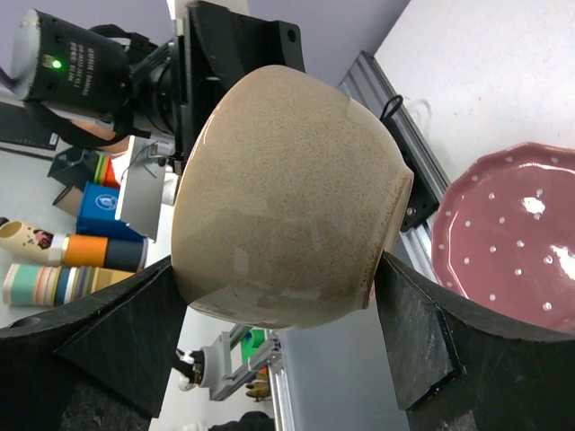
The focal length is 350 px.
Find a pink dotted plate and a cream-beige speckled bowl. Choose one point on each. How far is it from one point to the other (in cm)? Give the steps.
Pink dotted plate: at (504, 244), depth ≈ 37.2 cm
Cream-beige speckled bowl: at (294, 193), depth ≈ 11.6 cm
Difference across the image ≈ 22.7 cm
Depth difference = 37.2 - 11.6 = 25.6 cm
Total distance = sqrt(difference across the image^2 + depth difference^2) = sqrt(22.7^2 + 25.6^2) = 34.2 cm
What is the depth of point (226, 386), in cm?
94.9
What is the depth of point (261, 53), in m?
0.226
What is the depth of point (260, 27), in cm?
22.2
